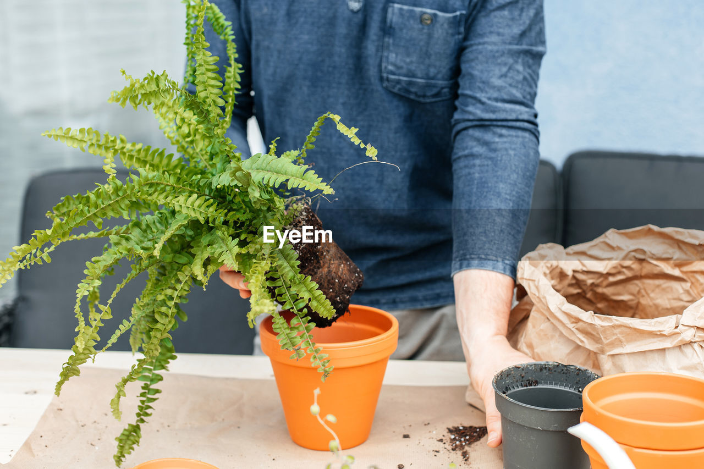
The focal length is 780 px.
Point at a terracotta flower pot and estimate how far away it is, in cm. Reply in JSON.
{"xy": [345, 382], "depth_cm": 86.0}
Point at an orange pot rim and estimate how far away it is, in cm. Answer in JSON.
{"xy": [347, 343], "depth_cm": 83.5}
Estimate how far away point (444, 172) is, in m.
1.255
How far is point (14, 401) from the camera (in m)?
0.972
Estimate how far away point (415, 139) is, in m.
1.218
